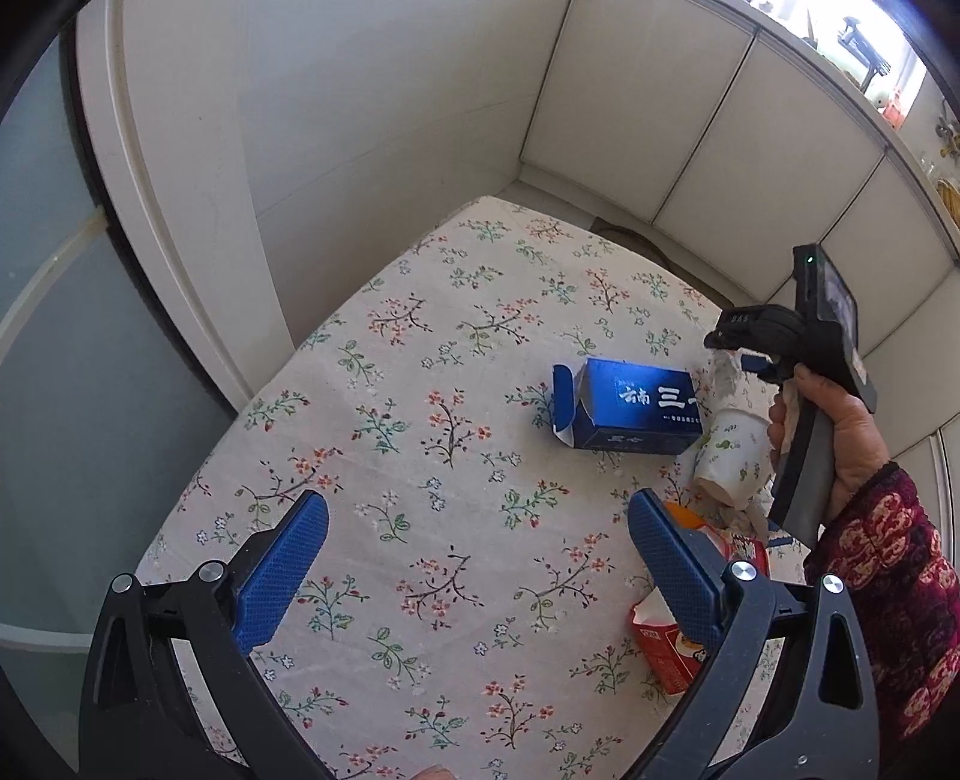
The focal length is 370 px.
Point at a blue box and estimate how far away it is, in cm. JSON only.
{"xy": [628, 407], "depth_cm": 25.9}
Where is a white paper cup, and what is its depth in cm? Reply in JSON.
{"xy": [731, 470], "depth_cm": 24.7}
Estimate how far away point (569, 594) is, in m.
0.23
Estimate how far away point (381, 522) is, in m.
0.23
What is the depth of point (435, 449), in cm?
25.8
